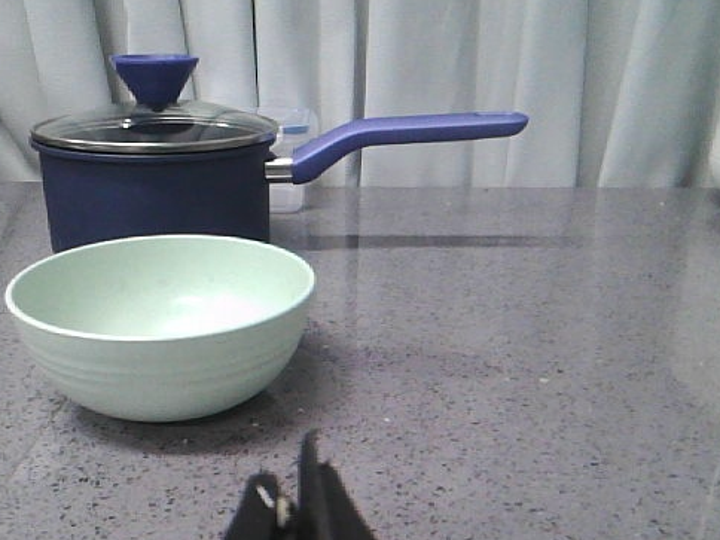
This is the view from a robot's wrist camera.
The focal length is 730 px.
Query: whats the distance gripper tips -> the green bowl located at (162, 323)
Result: Approximately 11.1 in.
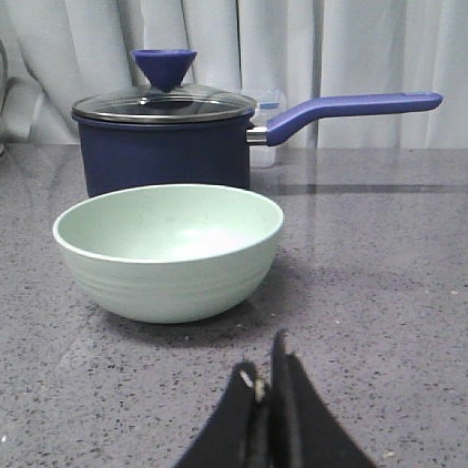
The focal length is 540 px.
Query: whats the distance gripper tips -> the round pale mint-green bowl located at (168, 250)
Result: Approximately 11.1 in.
